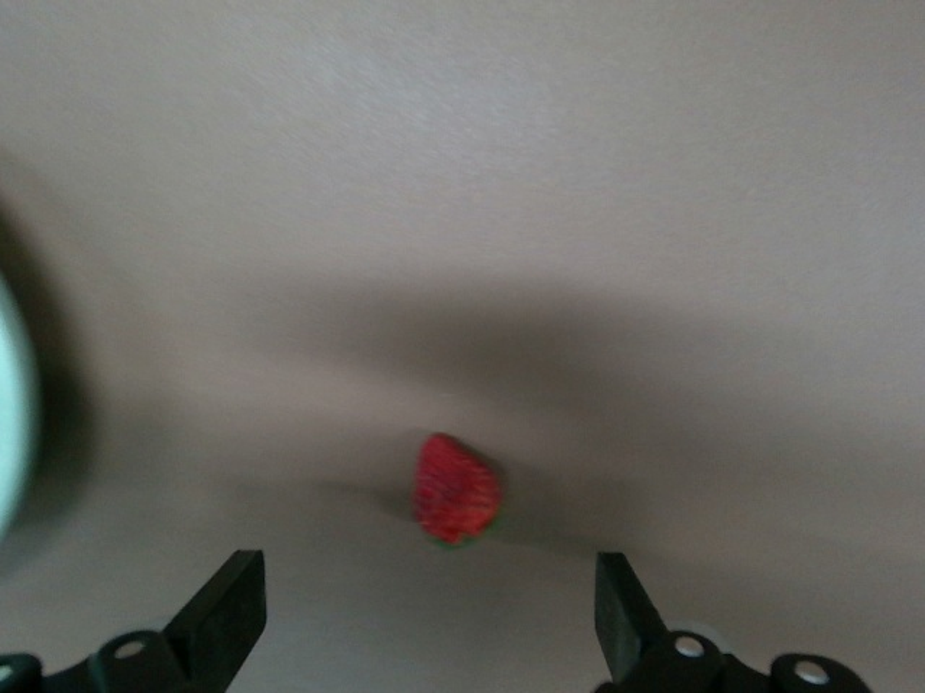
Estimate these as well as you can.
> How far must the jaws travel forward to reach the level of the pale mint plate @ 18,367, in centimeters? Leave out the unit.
1.6
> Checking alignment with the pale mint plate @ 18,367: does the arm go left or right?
left
